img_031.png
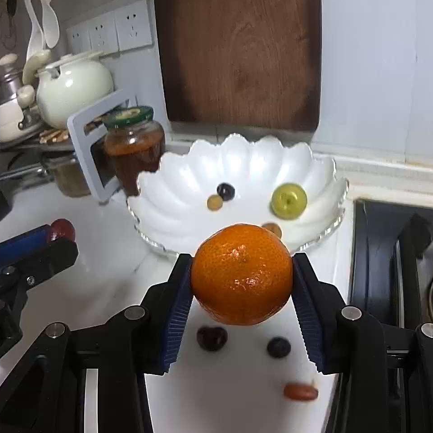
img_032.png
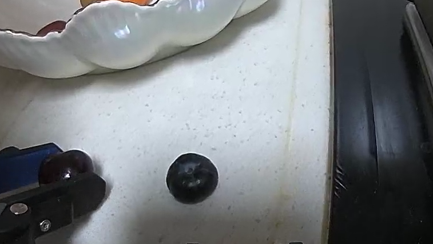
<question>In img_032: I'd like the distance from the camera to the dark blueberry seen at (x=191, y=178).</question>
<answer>5.8 inches</answer>
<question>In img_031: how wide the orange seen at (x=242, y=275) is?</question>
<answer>1.7 inches</answer>
